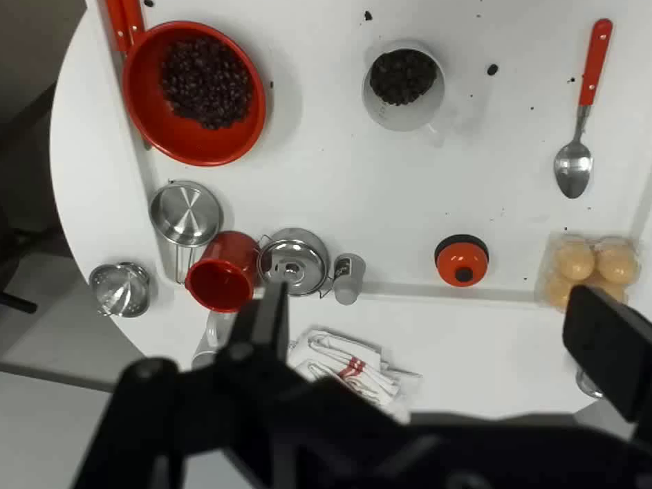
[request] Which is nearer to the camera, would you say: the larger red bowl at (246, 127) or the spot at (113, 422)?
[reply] Going with the spot at (113, 422).
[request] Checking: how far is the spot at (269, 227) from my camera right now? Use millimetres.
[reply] That's 722 millimetres.
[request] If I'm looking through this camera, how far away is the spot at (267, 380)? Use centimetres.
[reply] Roughly 10.6 centimetres from the viewpoint.
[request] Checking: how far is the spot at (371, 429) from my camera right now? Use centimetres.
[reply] Roughly 8.6 centimetres.
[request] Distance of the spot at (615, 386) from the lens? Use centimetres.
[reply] 13.4 centimetres.
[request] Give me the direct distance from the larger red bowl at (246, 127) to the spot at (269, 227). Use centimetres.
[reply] It's about 15.0 centimetres.
